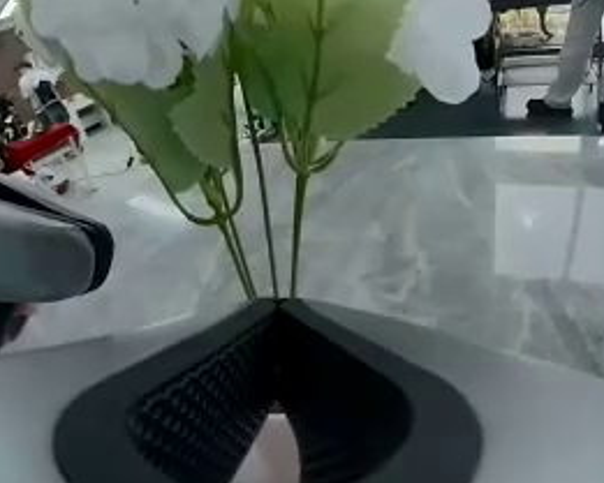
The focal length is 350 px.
What's the distance to point x=457, y=290 from the camera position?
The camera sees point x=457, y=290 at a depth of 302 mm.

Tell me: point x=466, y=329 or point x=308, y=204, which is nearer the camera?
Of point x=466, y=329 and point x=308, y=204, the camera is closer to point x=466, y=329.

So how far is point x=126, y=327 from point x=466, y=329?
The distance separating point x=126, y=327 and point x=466, y=329 is roughly 329 mm.

What depth would a depth sensor at the camera report for point x=345, y=179?
As far as I can tell, point x=345, y=179 is 492 mm from the camera.

What's the z-distance of point x=38, y=146 from the camera?
Point x=38, y=146 is at a depth of 2952 mm.

Point x=126, y=327 is how far from the camera?
In this image, the depth of point x=126, y=327 is roughly 368 mm.

From the camera, how far is point x=470, y=236?
Seen from the camera, point x=470, y=236 lies at a depth of 341 mm.

Estimate, in the real 3D scene, the distance from point x=457, y=290 to point x=308, y=204.
Going straight from point x=457, y=290 to point x=308, y=204 covers 227 mm.

